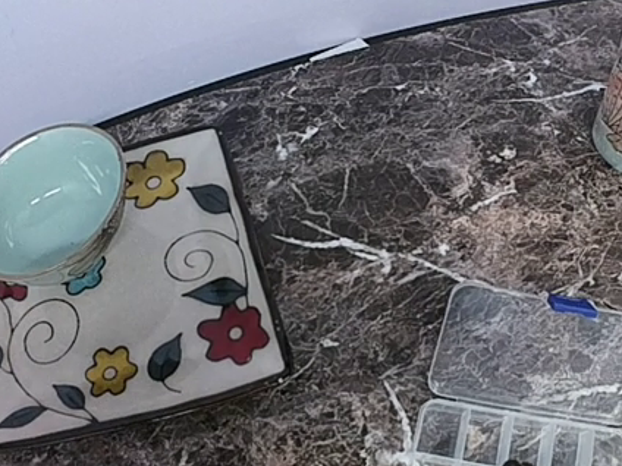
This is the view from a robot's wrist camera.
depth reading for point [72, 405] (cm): 26
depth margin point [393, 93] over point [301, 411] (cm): 14
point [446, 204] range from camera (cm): 35
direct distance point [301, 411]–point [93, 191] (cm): 19
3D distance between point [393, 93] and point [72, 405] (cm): 34
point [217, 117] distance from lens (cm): 41
